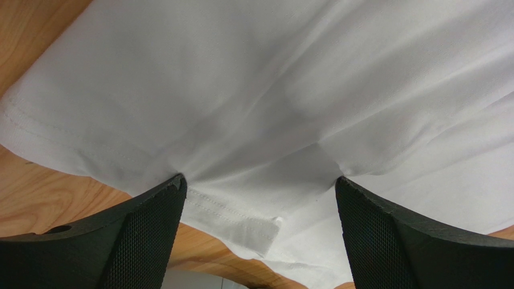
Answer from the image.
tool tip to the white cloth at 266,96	51 mm
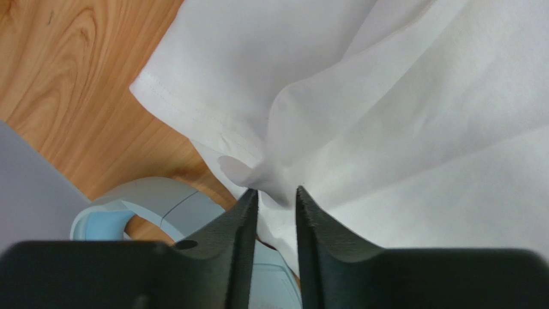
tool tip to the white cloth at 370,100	70 mm
